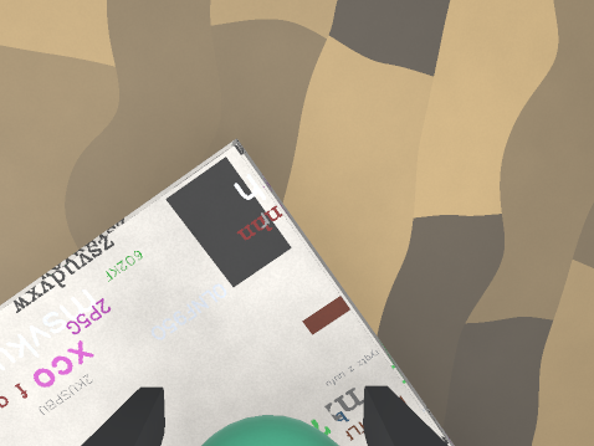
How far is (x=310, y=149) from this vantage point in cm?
18.3

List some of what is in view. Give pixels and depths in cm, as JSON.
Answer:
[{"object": "book", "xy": [179, 326], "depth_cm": 16.9}]

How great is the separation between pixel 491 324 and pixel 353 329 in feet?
0.234

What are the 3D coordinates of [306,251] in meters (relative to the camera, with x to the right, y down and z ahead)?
(0.003, 0.010, 0.168)

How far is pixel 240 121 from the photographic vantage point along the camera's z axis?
17.8 cm

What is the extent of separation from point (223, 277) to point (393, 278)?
0.243 feet

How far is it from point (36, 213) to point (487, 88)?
18.0 centimetres

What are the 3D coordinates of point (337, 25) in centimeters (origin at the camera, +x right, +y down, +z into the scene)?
(1.5, -7.3, 17.3)

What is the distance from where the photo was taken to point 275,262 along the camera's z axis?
0.167 metres

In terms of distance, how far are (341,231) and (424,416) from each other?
0.077 meters

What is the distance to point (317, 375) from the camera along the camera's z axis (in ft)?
0.592

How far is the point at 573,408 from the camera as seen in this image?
227 mm

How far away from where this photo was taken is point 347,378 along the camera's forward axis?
18.2cm

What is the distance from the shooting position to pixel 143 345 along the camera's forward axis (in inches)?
6.68

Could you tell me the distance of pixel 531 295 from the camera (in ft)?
0.690
